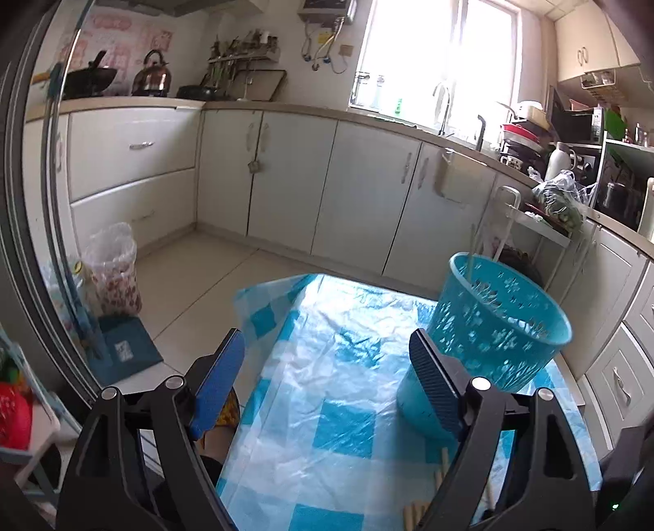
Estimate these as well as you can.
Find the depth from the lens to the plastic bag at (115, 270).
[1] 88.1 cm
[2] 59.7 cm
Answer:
2
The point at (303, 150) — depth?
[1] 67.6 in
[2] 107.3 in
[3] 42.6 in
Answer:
3
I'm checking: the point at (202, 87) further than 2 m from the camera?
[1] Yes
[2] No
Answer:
2
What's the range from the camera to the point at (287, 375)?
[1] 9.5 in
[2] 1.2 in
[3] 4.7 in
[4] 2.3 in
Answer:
1
